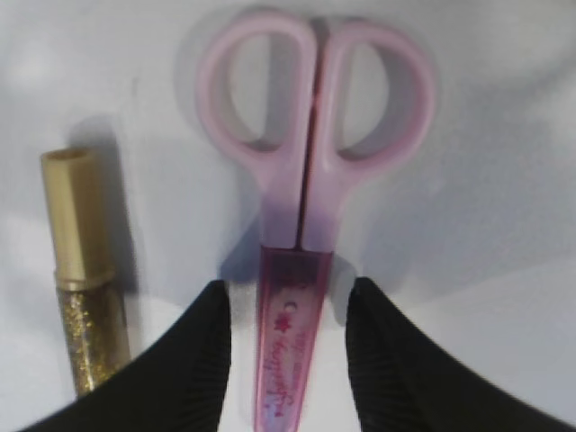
If columns are counted from the image's left edge, is the gold-capped tube's column number minus the pink-handled scissors's negative or positive?
(A) positive
(B) negative
B
Drawing a vertical line through the pink-handled scissors, how many of the gold-capped tube and the pink-handled scissors lie strictly to its right in the picture: one or none?
(A) none
(B) one
A
